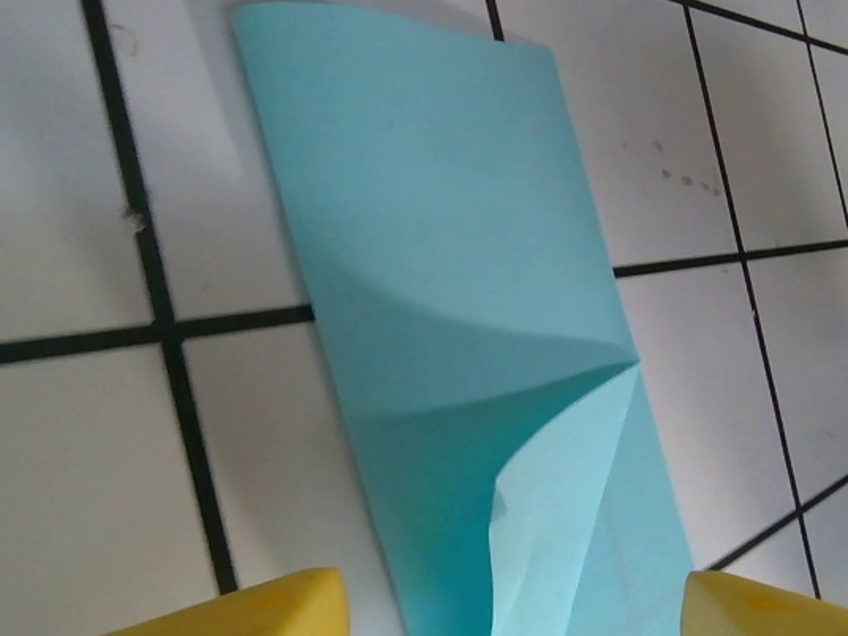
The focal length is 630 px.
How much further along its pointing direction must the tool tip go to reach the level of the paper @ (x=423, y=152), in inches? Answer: The gripper's remaining advance to be level with the paper @ (x=423, y=152) is 3.7 in.
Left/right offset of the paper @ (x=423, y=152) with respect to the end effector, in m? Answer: Lining my fingers up with the paper @ (x=423, y=152) takes a sideways move of 0.022 m left.
